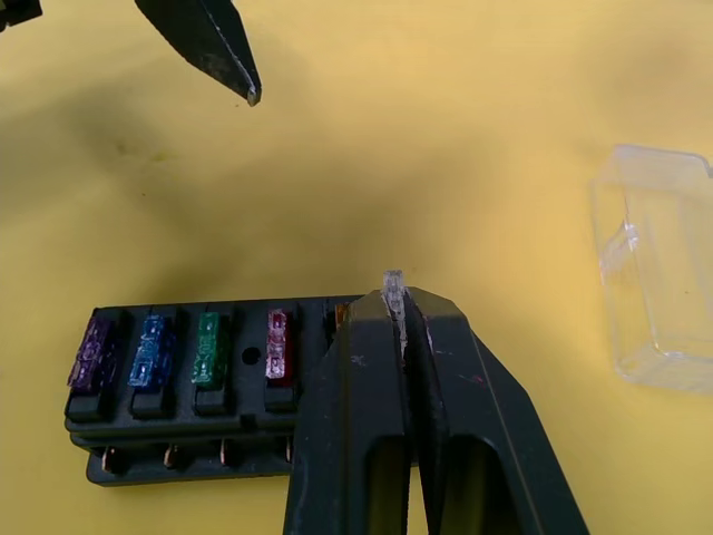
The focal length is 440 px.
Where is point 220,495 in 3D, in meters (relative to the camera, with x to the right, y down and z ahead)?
(-0.039, 0.067, 0.126)

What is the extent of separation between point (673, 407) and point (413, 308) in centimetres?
11.3

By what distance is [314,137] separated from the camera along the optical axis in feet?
0.668

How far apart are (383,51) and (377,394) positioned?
227mm

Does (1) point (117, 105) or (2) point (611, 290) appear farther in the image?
(1) point (117, 105)

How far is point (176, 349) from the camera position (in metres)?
0.123

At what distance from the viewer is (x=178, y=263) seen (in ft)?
0.540

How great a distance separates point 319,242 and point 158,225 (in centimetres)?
6.4

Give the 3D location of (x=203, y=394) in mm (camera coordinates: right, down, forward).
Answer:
(-39, 33, 111)

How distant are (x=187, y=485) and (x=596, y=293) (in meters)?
0.152

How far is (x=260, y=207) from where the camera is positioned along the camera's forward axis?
180mm

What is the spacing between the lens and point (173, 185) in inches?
7.30

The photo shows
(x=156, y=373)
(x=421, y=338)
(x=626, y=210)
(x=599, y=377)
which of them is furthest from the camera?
(x=626, y=210)

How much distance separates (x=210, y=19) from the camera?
0.353 feet

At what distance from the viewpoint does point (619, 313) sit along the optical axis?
157mm

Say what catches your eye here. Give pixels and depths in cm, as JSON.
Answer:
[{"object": "pale small fuse", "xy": [392, 284], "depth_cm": 10.2}]

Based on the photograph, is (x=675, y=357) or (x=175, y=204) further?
(x=175, y=204)

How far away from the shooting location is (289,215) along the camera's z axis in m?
0.179
